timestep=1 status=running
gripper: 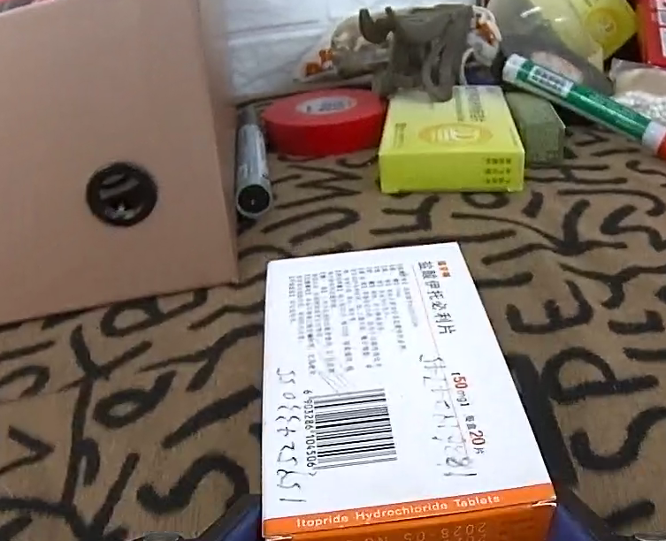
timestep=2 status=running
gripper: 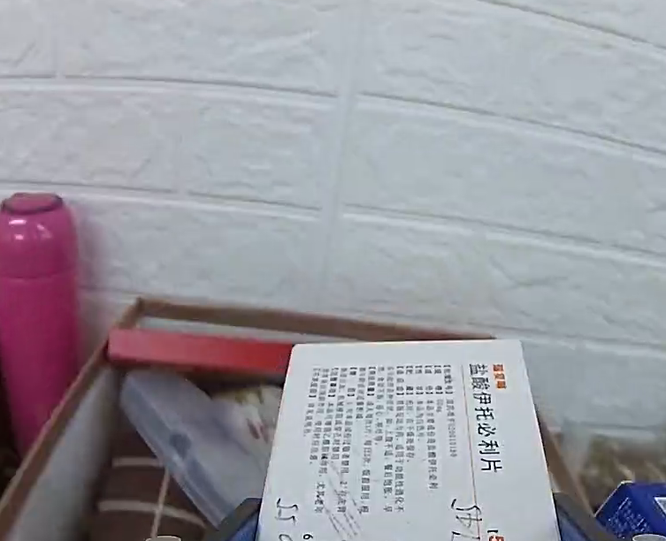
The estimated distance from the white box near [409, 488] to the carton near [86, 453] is twenty-seven centimetres.
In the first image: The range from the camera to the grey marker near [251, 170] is thirty-one centimetres.
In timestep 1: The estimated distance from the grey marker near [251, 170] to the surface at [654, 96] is twenty-three centimetres.
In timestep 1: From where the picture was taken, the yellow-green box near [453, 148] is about thirty centimetres away.
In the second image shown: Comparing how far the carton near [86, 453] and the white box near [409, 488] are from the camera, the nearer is the white box.
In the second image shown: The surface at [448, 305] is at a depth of forty-seven centimetres.
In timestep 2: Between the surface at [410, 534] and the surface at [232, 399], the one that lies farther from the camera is the surface at [232, 399].
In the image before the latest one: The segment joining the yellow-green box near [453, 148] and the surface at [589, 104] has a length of ten centimetres.
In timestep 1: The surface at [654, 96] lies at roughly thirty-five centimetres from the camera.
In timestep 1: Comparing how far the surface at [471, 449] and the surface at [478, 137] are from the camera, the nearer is the surface at [471, 449].
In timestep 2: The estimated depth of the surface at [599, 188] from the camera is forty-four centimetres.
